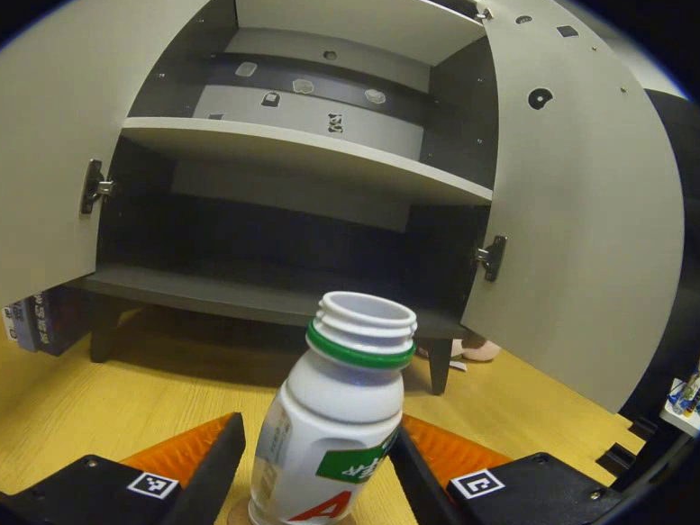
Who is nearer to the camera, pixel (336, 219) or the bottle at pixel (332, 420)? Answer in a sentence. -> The nearer to the camera, of pixel (336, 219) and the bottle at pixel (332, 420), is the bottle at pixel (332, 420).
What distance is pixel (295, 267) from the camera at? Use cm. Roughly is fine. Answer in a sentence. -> The picture puts pixel (295, 267) at a depth of 49 cm.
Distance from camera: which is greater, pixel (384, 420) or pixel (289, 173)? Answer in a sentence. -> Of the two, pixel (384, 420) and pixel (289, 173), the farther is pixel (289, 173).
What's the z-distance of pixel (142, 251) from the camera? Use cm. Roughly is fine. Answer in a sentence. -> In camera coordinates, pixel (142, 251) has a depth of 33 cm.
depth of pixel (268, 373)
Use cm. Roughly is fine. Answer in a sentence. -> The estimated depth of pixel (268, 373) from the camera is 33 cm.
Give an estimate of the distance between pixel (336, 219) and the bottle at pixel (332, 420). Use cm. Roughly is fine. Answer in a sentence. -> The Euclidean distance from pixel (336, 219) to the bottle at pixel (332, 420) measures 45 cm.
